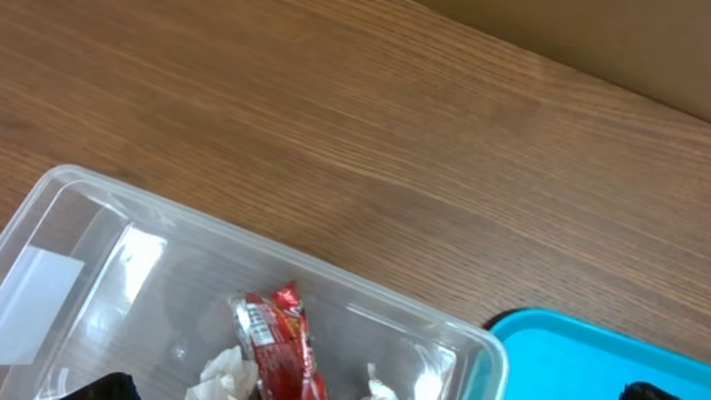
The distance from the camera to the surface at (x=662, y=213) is 41.2 cm.
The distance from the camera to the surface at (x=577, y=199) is 41.9 cm.
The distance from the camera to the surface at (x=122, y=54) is 47.9 cm.
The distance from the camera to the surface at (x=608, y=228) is 41.0 cm.
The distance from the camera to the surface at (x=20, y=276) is 33.3 cm.
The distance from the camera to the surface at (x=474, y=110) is 44.8 cm.
